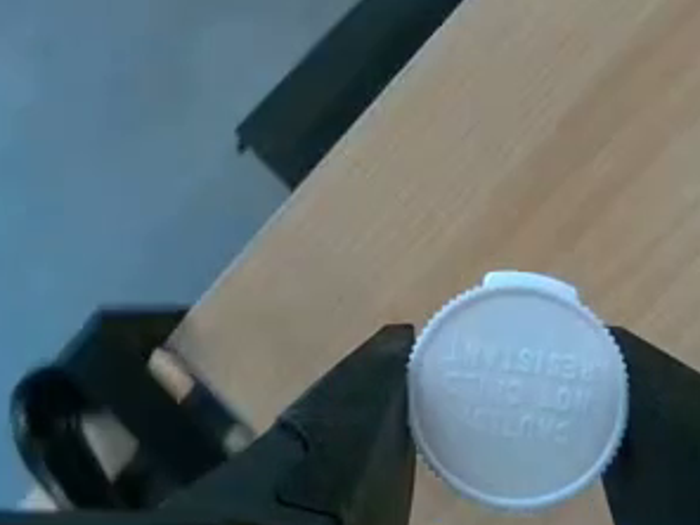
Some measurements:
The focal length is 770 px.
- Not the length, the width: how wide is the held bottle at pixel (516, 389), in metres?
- Somewhere near 0.026 metres.
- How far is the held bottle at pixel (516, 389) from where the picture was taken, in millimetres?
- Its depth is about 90 millimetres.
